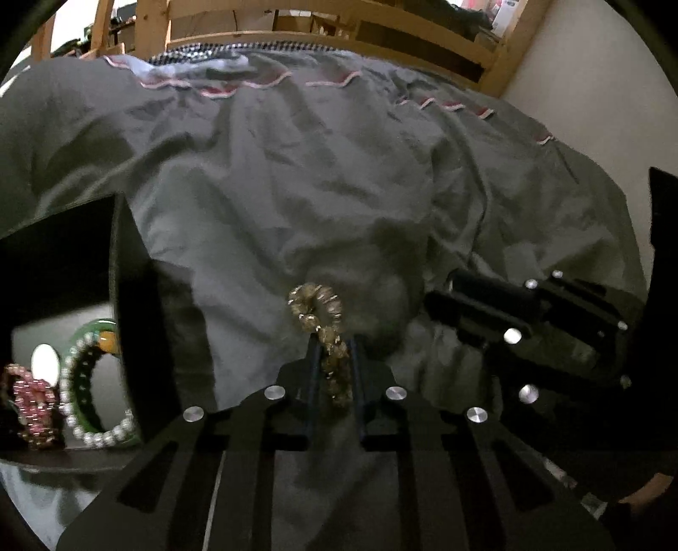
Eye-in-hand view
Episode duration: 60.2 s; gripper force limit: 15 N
Q: Point 380,271 is how far from the camera?
A: About 5.9 inches from the camera.
Q: how far between the black open box located at 128,322 and the grey duvet located at 318,190
A: My estimate is 5.3 inches.
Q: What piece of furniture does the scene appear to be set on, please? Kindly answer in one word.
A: Bed
Q: From the viewpoint of this shot, is the grey duvet located at 318,190 under 4.5 inches away?
A: No
Q: Depth ordering question: the black open box located at 128,322 in front of point 279,311 relative to the camera?
A: Yes
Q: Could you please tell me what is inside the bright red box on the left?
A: The box is black; it holds beaded jewellery.
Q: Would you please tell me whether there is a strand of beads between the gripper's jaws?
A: Yes, there is.
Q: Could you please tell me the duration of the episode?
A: 60.2 s
